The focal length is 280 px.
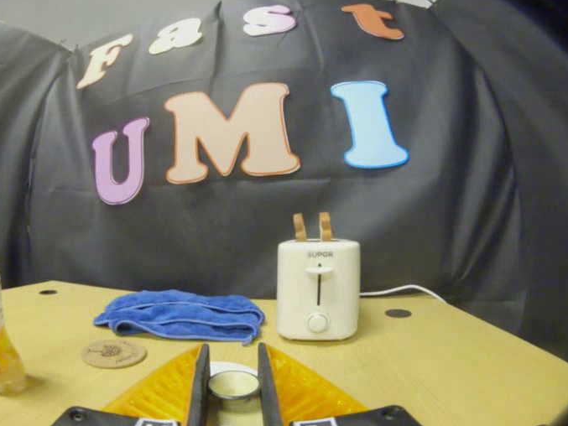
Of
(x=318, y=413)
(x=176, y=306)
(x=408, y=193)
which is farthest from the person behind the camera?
(x=408, y=193)

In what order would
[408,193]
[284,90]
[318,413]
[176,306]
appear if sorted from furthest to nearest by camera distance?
[284,90]
[408,193]
[176,306]
[318,413]

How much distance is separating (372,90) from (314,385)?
0.945 meters

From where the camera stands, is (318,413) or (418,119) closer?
(318,413)

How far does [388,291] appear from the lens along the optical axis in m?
0.700

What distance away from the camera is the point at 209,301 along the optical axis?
530mm

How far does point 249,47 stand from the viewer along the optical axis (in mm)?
888

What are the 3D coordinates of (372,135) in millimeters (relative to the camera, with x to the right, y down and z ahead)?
(280, -275, 781)

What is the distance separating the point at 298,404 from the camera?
0.075m

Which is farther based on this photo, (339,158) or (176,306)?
(339,158)

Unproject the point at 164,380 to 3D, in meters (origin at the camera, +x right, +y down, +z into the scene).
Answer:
(-0.048, 0.080, 0.084)

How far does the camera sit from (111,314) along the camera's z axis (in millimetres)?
399

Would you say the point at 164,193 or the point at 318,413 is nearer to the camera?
the point at 318,413

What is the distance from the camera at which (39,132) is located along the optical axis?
0.910 m

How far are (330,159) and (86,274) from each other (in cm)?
101.1

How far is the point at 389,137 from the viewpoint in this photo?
0.771 meters

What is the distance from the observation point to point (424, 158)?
74.2 centimetres

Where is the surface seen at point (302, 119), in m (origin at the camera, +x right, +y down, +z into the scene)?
(0.069, -0.342, 0.823)

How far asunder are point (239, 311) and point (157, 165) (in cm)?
64.8

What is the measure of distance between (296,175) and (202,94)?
1.612 ft

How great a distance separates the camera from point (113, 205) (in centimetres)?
85.2

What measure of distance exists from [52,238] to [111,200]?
39.1cm

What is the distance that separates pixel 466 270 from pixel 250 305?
0.662m
